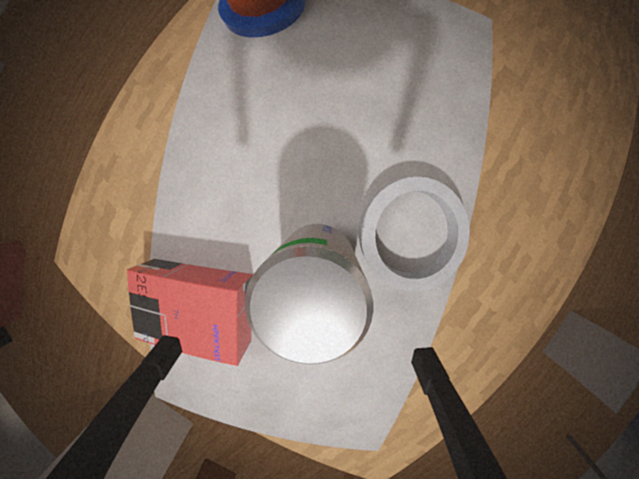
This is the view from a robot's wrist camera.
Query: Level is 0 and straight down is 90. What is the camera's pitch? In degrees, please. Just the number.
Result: 81
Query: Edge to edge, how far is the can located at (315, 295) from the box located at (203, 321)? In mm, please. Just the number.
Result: 30
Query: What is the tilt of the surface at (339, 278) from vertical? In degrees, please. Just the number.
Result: 90
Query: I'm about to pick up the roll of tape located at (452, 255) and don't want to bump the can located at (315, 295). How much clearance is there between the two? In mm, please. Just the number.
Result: 7
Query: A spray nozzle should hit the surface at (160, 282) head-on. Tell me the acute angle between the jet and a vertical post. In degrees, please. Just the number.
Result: 1
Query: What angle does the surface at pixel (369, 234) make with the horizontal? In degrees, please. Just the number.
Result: 0
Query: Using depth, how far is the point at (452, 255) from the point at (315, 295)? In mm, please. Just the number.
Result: 152
